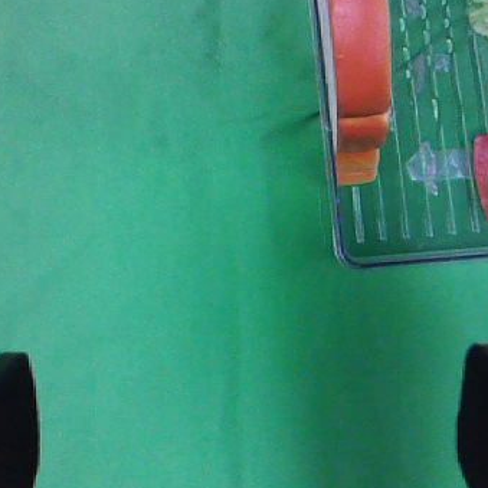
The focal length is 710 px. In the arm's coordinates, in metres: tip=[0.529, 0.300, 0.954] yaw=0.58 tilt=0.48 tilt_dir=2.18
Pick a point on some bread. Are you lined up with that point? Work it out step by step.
Bread: at (350, 29)
Spot straight below the gripper: (242, 332)
Gap right in the image ≈ 0.032 m
Gap up in the image ≈ 0.100 m
Image right, in the arm's axes = (cos(yaw), sin(yaw)) = (cos(0.58), sin(0.58)) = (0.836, 0.548)
Image up, in the arm's axes = (-sin(yaw), cos(yaw)) = (-0.548, 0.836)
Move = gap right * image right + gap up * image up = 0.032 * (0.836, 0.548) + 0.100 * (-0.548, 0.836) = (-0.028, 0.101) m
Target = tip + move = (0.529, 0.300) + (-0.028, 0.101) = (0.501, 0.401) m
Length of the move = sqrt((-0.028)^2 + 0.101^2) = 0.105 m
Lined up (within 0.02 m)? 0.105 >= 0.02, so no
